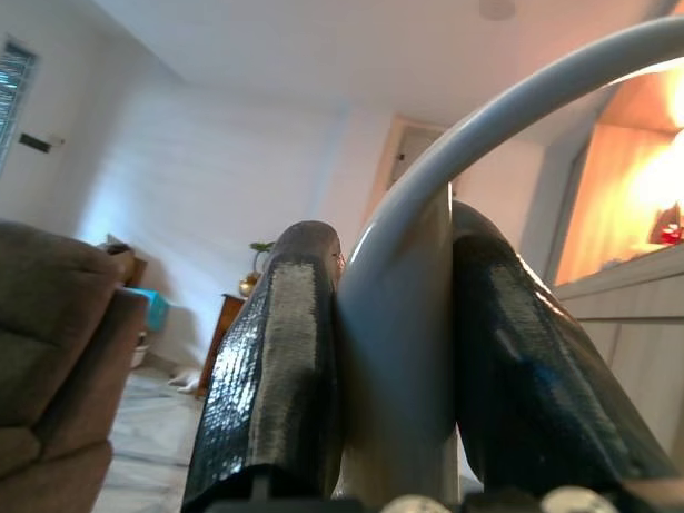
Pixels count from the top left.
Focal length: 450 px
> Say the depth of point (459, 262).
7.1 centimetres, roughly.
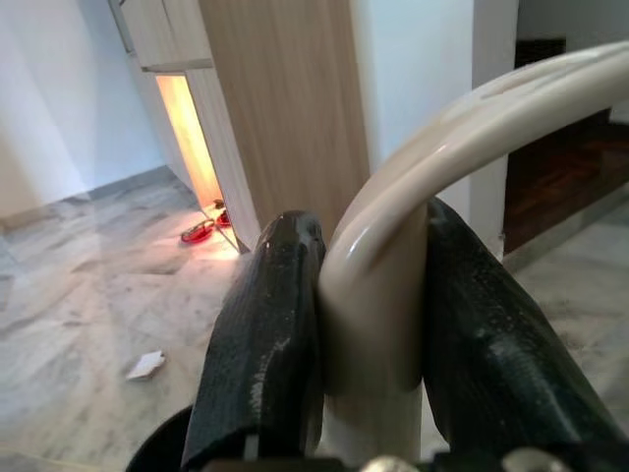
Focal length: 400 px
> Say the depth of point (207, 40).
101.3 centimetres, roughly.
